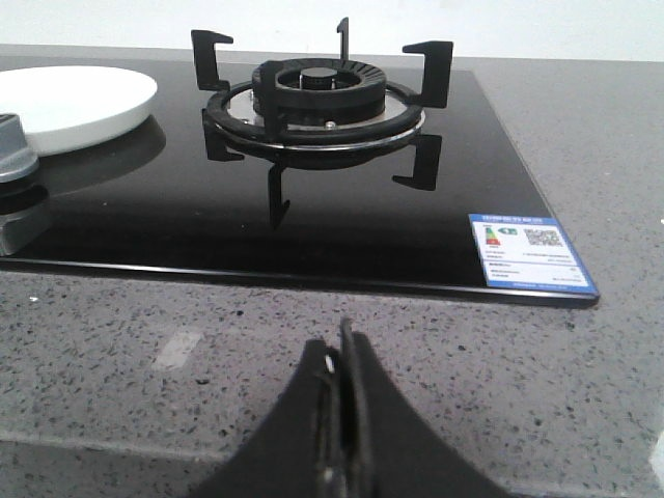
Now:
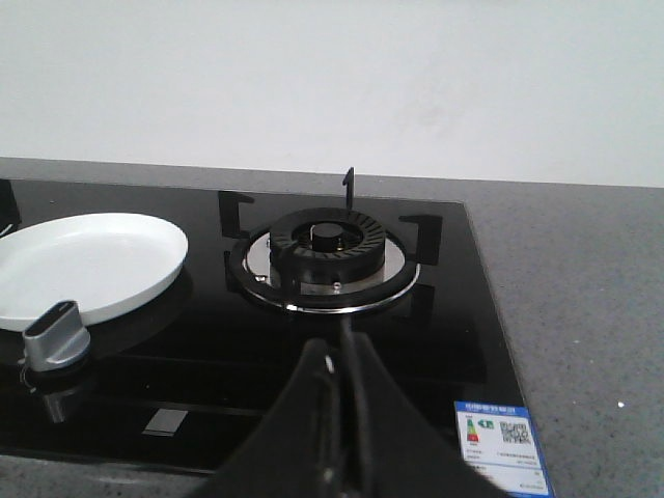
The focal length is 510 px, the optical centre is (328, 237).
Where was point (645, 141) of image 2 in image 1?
out of view
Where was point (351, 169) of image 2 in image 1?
[345, 19]
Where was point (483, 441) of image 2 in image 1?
[506, 244]
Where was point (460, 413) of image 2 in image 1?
[476, 223]
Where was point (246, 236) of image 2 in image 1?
[226, 86]
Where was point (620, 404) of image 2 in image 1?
[662, 221]
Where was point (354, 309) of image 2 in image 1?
[350, 146]
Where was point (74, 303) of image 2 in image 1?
[15, 116]
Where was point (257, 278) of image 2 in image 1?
[239, 121]
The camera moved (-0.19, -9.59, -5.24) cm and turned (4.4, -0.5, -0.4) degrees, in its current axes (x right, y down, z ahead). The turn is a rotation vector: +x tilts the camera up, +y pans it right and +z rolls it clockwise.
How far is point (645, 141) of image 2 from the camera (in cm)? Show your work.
In image 1: out of view, so can't triangulate
Estimated depth ≈ 67.4 cm
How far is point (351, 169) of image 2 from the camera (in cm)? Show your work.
In image 1: (345, 19)
Lens distortion: small
With the camera's turn undone = (345, 19) rotated by (-4.4, 0.5, 0.4) degrees = (350, 64)
Parallax in y = 64 - 169 = -105 px
Pixels from centre = 64 - 237 = -173 px
Depth = (focal length × move down - pixels from centre × move ahead) / parallax = (510 × (-9.59) - (-173) × (-5.24)) / (-105) = (-4890.9 - 906.52) / (-105) = -5797.42 / (-105) = 55.2 cm
